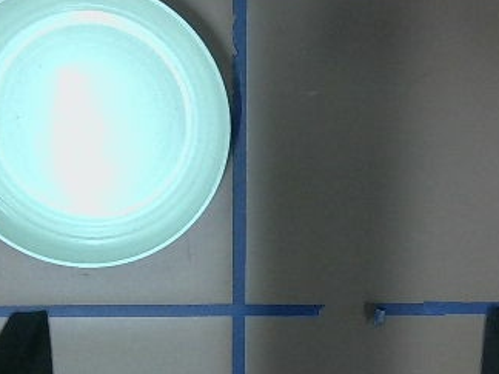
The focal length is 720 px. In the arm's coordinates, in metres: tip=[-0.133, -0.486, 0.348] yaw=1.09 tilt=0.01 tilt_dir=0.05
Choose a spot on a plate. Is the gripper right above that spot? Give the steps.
Plate: pixel (83, 106)
Spot straight below the gripper: (240, 105)
Offset right in the image ≈ -0.107 m
Offset up in the image ≈ 0.002 m
Image right, in the arm's axes = (cos(yaw), sin(yaw)) = (cos(1.09), sin(1.09)) = (0.462, 0.887)
Image up, in the arm's axes = (-sin(yaw), cos(yaw)) = (-0.887, 0.462)
Move = offset right × image right + offset up × image up = -0.107 × (0.462, 0.887) + 0.002 × (-0.887, 0.462) = (-0.051, -0.094) m
New position = tip + move = (-0.133, -0.486) + (-0.051, -0.094) = (-0.184, -0.580) m
Length of the move = √((-0.051)² + (-0.094)²) = 0.107 m
Lined up (within 0.02 m)? 0.107 ≥ 0.02, so no
